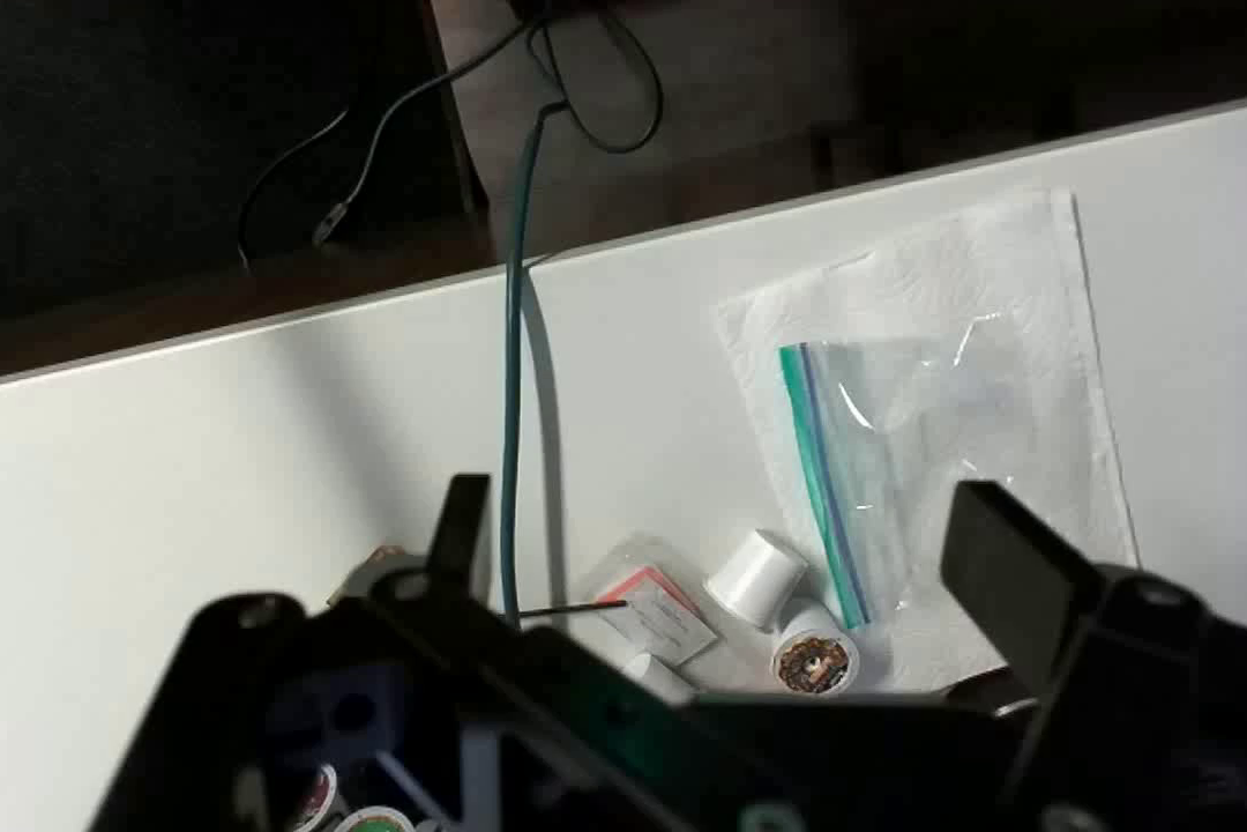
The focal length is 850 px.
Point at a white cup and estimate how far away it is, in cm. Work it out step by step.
Location: (754, 581)
Edges: (730, 612), (786, 546)
Span in the image = sqrt((786 - 730)**2 + (612 - 546)**2) = 87 px
True span ~ 5.0 cm
Depth = focal length * true span / span in the image = 850 * 5.0 / 87 = 48.9 cm
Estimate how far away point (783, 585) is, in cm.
48.9
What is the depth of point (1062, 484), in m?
0.48
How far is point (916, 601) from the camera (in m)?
0.51
